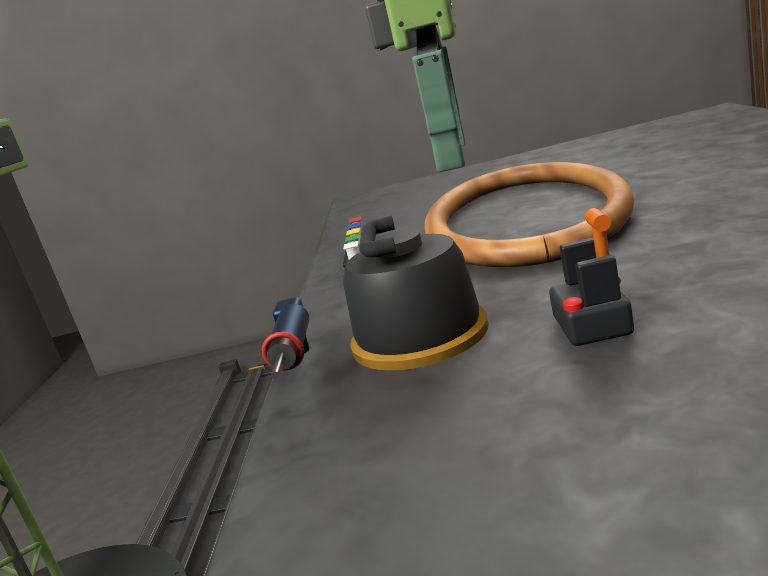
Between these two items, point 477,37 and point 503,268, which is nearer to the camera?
point 503,268

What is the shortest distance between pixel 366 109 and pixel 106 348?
1.555 metres

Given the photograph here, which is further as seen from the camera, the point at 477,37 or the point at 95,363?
the point at 95,363

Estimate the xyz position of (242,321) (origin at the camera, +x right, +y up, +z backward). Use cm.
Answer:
(-62.0, -14.7, -300.9)

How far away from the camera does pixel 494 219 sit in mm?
1117

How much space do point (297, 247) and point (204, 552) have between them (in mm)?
1447

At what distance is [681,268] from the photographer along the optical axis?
0.750m

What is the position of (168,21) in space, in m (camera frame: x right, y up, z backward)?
(-0.817, 1.011, -2.605)

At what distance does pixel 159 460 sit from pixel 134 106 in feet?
4.551

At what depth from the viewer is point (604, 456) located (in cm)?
48.0

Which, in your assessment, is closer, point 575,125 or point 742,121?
point 742,121

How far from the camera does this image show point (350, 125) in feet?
8.966

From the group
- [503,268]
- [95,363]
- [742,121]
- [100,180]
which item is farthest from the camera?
[95,363]

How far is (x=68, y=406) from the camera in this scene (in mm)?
2849

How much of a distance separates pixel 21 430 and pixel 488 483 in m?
2.746

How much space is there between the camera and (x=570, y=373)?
59.8 cm

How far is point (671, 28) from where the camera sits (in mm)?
2615

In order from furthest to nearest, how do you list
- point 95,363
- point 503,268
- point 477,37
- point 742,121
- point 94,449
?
point 95,363 → point 477,37 → point 94,449 → point 742,121 → point 503,268

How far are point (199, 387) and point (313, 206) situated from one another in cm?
85.9

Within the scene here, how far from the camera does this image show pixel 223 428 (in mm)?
2296

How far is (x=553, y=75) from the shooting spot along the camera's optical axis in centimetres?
267.1

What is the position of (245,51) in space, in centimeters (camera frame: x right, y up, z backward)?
(-53.2, 90.9, -264.1)

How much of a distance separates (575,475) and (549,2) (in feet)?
8.144
